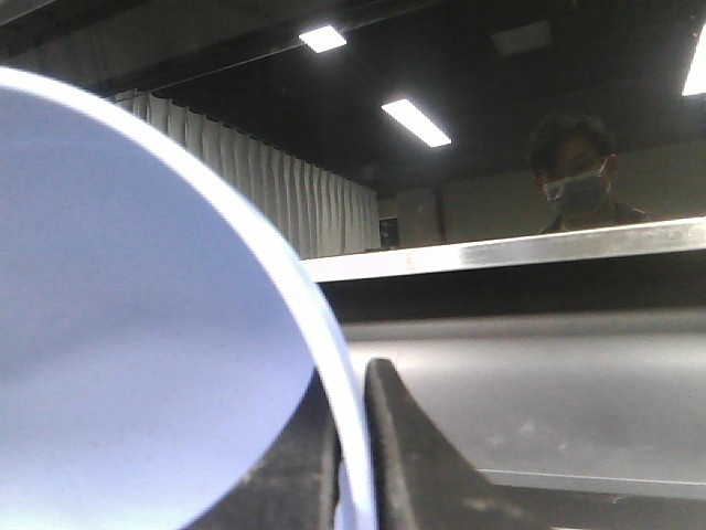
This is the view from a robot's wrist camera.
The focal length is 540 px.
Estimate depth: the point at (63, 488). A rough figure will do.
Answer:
approx. 6 in
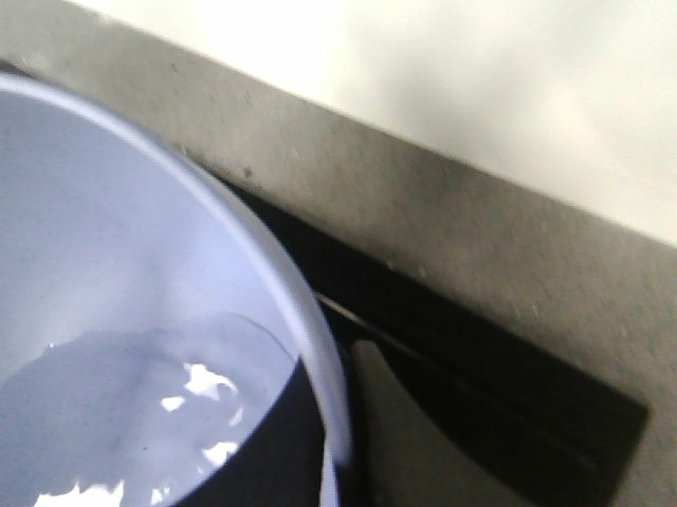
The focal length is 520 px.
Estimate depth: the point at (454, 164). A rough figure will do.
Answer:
approx. 16 in
